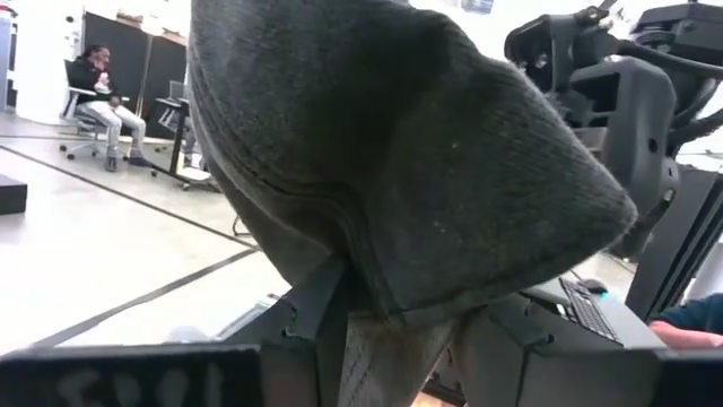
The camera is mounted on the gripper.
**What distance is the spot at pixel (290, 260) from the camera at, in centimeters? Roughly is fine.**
12

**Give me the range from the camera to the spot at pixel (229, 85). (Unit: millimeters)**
98

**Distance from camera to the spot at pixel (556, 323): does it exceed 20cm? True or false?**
false

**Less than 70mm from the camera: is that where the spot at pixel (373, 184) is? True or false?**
false

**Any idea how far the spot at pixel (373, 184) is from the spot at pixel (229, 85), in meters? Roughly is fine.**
0.05

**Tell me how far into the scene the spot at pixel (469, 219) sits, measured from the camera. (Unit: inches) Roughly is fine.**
3

